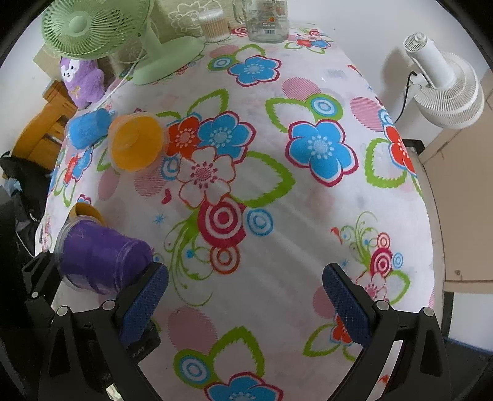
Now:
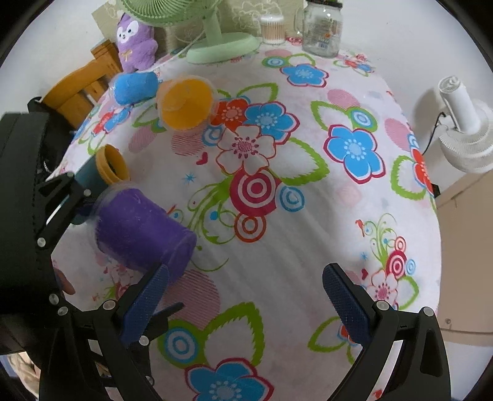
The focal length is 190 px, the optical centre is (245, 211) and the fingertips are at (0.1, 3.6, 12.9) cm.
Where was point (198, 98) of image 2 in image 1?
[147, 131]
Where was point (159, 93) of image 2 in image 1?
[109, 135]
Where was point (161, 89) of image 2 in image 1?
[110, 130]
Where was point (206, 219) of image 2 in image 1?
[184, 258]
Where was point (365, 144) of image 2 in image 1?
[331, 137]
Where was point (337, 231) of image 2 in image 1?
[313, 245]
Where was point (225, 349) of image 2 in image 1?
[231, 367]
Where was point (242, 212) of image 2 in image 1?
[215, 246]
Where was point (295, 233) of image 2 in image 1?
[269, 256]
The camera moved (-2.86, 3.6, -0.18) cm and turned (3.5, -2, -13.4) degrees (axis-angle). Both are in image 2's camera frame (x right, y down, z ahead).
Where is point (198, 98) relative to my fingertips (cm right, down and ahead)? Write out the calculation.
Match in image 1: (147, 131)
Lens distortion: too large to triangulate
Depth: about 20.5 cm
Right of the camera: about -5.9 cm
Down from the camera: about -14.2 cm
Offset = (right, down, depth) - fingertips = (-5.9, -14.2, 20.5) - (0.1, 3.6, 12.9) = (-6.0, -17.8, 7.6) cm
Is that point where the fingertips would close? no
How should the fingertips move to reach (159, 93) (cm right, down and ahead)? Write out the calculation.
Match in image 1: (109, 135)
Lens distortion: too large to triangulate
Depth: about 19.2 cm
Right of the camera: about -11.0 cm
Down from the camera: about -15.0 cm
Offset = (right, down, depth) - fingertips = (-11.0, -15.0, 19.2) - (0.1, 3.6, 12.9) = (-11.1, -18.6, 6.3) cm
Is that point where the fingertips would close? no
